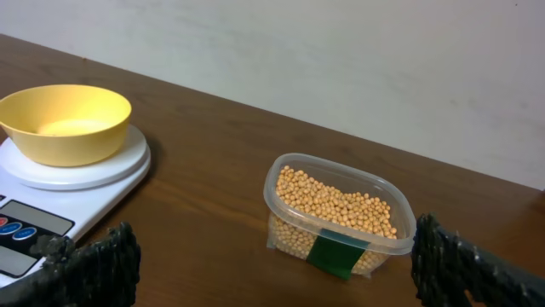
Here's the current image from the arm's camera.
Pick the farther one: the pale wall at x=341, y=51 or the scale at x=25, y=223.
The pale wall.
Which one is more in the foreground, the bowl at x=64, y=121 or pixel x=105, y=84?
The bowl at x=64, y=121.
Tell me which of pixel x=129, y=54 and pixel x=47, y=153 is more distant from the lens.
Pixel x=129, y=54.
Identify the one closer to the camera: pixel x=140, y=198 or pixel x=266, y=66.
Pixel x=140, y=198.
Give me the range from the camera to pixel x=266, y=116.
583 millimeters.
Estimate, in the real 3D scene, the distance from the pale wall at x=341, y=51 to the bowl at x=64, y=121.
460 millimeters.
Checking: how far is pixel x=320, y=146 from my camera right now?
523 millimeters.
